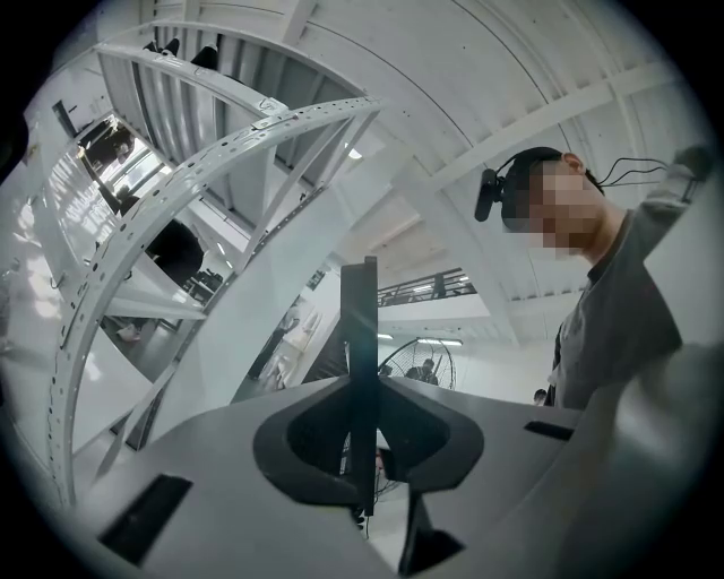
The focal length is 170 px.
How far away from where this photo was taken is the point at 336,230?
2.563 feet

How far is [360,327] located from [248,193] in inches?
26.63

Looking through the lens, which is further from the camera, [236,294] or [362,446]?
[236,294]

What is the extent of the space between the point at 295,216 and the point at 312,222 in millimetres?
78

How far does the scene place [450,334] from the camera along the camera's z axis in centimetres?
344.4

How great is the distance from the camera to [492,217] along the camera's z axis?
1.352 meters

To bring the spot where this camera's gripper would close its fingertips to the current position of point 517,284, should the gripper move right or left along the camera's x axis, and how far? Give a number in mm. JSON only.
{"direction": "right", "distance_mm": 2001}

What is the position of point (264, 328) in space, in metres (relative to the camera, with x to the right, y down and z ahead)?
(-0.348, 0.136, 0.568)

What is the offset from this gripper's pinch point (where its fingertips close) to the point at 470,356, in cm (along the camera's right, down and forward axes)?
(224.3, 129.5, 292.8)

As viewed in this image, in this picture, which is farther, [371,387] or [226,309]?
[226,309]

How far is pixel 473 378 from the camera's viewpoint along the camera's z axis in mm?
2739

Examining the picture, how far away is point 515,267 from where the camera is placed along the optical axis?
1.592 m

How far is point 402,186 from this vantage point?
4.559 feet

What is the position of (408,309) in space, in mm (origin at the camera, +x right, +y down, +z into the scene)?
(1082, 404, 3705)

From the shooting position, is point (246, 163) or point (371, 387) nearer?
point (371, 387)

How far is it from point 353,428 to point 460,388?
149.60 inches

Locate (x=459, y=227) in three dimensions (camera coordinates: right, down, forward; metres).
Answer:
(1.032, -0.658, 1.571)

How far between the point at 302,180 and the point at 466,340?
3981 mm

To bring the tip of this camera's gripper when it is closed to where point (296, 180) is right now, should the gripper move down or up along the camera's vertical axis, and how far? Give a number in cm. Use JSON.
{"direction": "up", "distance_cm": 40.5}

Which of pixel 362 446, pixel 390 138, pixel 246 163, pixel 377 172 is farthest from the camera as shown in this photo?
pixel 390 138

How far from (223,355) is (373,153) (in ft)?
4.964

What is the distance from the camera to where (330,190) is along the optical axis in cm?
78.7

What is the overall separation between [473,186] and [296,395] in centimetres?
185.9

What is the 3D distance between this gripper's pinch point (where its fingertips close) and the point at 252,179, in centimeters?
60.7

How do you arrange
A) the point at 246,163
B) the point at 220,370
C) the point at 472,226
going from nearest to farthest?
the point at 246,163 → the point at 220,370 → the point at 472,226

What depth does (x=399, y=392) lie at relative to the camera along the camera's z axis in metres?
0.083

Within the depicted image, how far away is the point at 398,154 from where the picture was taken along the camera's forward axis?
1184 mm
